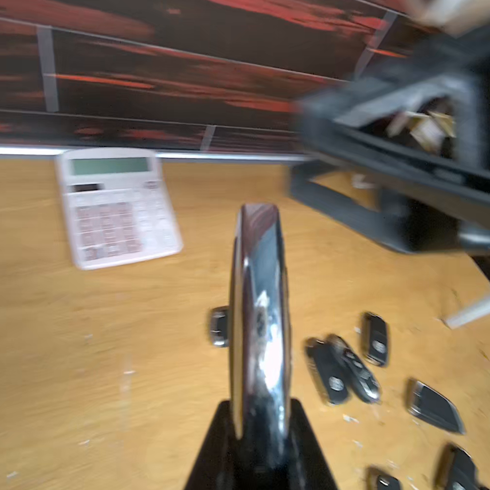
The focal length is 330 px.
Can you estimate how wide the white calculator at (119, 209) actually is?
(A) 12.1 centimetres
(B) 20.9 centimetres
(A)
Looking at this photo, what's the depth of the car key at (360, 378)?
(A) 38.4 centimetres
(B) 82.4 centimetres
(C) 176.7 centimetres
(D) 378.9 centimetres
(A)
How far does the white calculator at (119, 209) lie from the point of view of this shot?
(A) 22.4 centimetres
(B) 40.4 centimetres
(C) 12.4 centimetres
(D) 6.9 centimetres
(B)
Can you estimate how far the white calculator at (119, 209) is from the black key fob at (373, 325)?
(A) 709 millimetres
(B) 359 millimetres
(B)
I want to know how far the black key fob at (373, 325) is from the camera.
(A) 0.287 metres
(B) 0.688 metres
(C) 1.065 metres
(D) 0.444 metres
(D)
